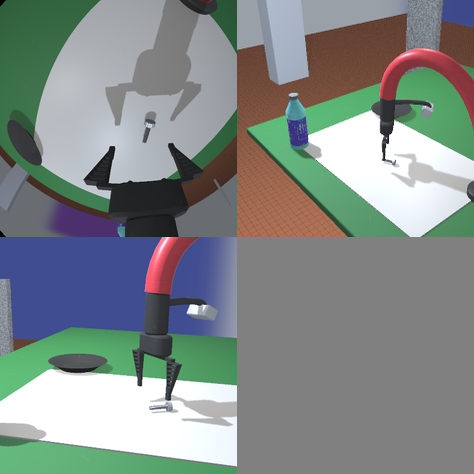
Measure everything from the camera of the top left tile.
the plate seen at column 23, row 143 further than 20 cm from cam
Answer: yes
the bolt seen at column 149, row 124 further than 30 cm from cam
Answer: no
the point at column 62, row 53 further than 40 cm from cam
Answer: no
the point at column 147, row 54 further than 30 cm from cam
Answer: no
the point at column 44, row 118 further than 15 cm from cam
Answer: yes
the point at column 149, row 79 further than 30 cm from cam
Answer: no
